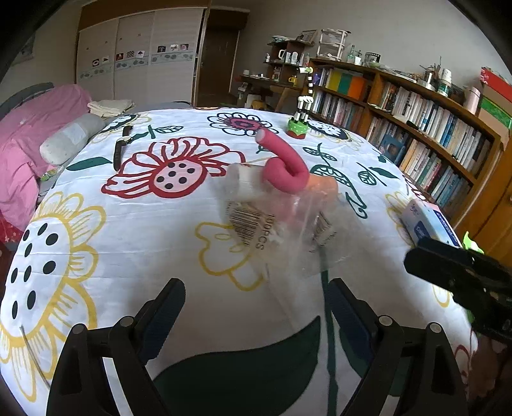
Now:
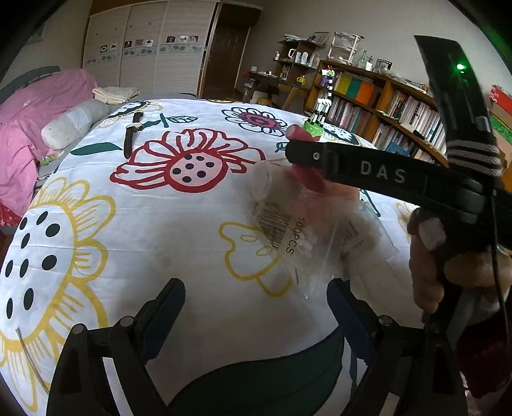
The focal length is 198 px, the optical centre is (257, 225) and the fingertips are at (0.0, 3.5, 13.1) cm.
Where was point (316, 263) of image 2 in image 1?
[286, 257]
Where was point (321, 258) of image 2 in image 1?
[292, 252]
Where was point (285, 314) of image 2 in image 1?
[256, 307]
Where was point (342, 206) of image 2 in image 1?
[315, 201]
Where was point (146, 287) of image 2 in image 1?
[130, 284]
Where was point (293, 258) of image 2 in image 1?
[264, 253]
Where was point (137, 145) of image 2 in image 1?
[126, 158]
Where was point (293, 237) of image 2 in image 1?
[264, 233]
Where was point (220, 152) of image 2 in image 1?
[201, 158]
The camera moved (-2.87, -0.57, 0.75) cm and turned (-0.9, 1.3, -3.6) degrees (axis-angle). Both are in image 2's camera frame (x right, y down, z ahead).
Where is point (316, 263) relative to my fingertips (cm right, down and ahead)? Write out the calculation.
Match in image 1: (286, 257)
Lens distortion: small
With the camera's turn undone = (286, 257) rotated by (0.9, -1.3, 3.6) degrees = (279, 255)
Parallax in x = 279 - 316 = -37 px
Pixels from centre = 279 - 257 = 22 px
Depth = (focal length * move right - pixels from centre * move ahead) / parallax = (198 * (-2.87) - 22 * 0.75) / (-37) = (-568.26 - 16.5) / (-37) = -584.76 / (-37) = 15.8 cm
Right of the camera ~ 4.9 cm
Down from the camera ~ 3.1 cm
Offset = (right, down, depth) - fingertips = (4.9, 3.1, 15.8) - (0.0, 3.5, 13.1) = (4.9, -0.4, 2.7) cm
Between the fingers? no
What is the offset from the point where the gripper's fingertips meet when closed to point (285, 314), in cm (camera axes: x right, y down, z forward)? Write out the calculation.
Match in image 1: (256, 307)
Lens distortion: too large to triangulate
Depth ~ 13.5 cm
Right of the camera ~ 2.1 cm
Down from the camera ~ 6.6 cm
Offset = (right, down, depth) - fingertips = (2.1, 6.6, 13.5) - (0.0, 3.5, 13.1) = (2.1, 3.1, 0.4) cm
Between the fingers? no
